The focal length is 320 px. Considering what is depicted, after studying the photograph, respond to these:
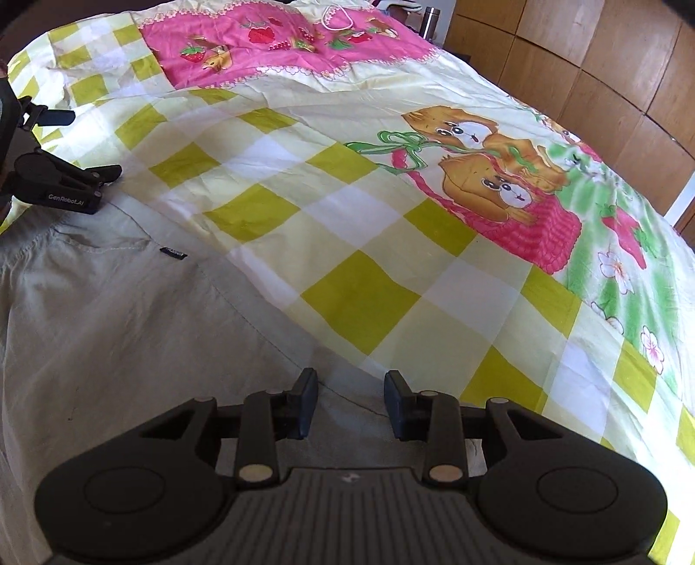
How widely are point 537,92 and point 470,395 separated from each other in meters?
1.951

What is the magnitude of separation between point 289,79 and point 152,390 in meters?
0.489

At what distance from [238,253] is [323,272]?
0.058 metres

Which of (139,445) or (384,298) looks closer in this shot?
(139,445)

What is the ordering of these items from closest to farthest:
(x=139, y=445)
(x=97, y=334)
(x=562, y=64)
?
(x=139, y=445) → (x=97, y=334) → (x=562, y=64)

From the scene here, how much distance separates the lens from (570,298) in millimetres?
229

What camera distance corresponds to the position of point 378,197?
10.35 inches

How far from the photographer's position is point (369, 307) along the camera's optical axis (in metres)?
0.195

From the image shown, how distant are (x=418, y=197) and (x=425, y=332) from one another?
0.140m

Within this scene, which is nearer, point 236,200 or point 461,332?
point 461,332

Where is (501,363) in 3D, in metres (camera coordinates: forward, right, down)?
(0.182, 0.093, 0.038)

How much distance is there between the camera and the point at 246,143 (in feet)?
0.932

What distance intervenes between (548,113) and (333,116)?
171.8cm

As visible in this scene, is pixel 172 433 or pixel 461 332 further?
pixel 461 332

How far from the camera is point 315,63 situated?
478mm

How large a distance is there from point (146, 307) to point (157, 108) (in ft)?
0.940

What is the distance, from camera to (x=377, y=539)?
0.040 metres

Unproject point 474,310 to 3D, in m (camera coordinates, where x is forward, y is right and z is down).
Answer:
(0.204, 0.082, 0.007)

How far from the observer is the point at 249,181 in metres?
0.252

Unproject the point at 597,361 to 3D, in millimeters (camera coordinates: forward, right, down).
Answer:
(193, 189, 46)

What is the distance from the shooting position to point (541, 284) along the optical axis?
9.12 inches

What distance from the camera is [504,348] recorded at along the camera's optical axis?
7.43 inches

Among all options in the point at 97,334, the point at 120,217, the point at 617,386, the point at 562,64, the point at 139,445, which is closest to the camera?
the point at 139,445
